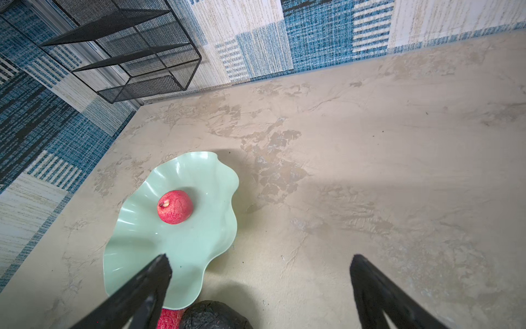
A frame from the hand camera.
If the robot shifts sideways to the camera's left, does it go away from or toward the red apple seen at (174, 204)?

Toward

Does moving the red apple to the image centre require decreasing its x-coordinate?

No

